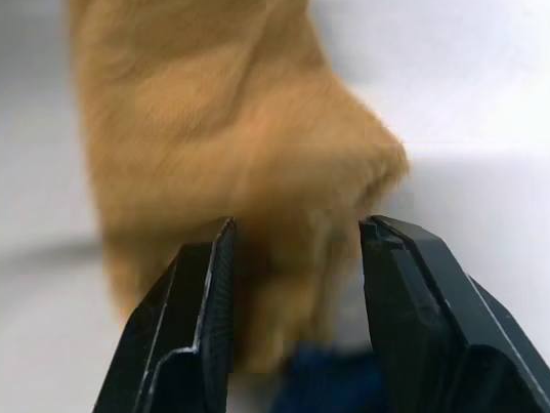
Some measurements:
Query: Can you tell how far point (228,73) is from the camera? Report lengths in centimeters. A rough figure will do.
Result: 11 cm.
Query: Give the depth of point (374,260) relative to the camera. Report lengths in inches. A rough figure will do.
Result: Point (374,260) sits about 3 in away.
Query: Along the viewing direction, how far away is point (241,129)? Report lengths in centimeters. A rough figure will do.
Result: About 10 cm.
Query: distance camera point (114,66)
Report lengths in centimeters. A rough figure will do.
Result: Maybe 10 cm.
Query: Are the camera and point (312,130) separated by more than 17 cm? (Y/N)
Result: N
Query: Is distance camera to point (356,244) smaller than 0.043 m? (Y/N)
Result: N
